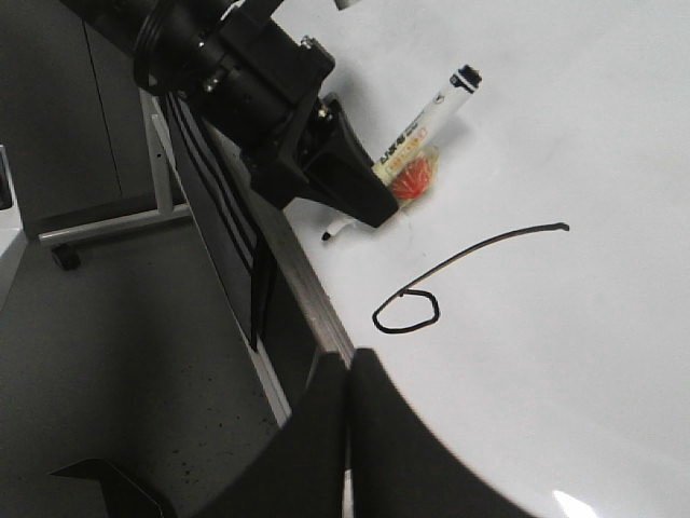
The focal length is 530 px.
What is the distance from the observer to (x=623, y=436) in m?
0.256

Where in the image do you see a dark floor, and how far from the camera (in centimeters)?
[109,345], 120.3 centimeters

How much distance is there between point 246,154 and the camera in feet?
0.997

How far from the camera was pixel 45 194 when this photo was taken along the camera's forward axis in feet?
4.170

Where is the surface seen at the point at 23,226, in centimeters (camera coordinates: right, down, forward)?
(-28.4, -1.9, 46.4)

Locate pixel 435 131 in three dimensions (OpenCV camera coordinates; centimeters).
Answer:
(5.2, -7.1, 32.2)

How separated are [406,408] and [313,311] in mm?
263

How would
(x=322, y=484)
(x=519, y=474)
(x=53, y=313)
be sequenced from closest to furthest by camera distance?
(x=322, y=484) → (x=519, y=474) → (x=53, y=313)

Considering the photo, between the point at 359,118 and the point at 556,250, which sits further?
the point at 359,118

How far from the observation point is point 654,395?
0.253m

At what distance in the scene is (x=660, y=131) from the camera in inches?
11.03

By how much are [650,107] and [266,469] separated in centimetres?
29.5

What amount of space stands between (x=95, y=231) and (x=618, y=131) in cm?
131.6

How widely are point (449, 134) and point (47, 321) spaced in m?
1.192

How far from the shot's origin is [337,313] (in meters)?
0.343

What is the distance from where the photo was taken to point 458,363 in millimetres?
302

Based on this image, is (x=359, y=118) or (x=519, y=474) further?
(x=359, y=118)

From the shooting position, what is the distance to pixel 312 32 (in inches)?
16.77

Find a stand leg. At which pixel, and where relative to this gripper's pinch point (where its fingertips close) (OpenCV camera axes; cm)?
(109, 227), offset (-61.2, -8.4, 123.4)
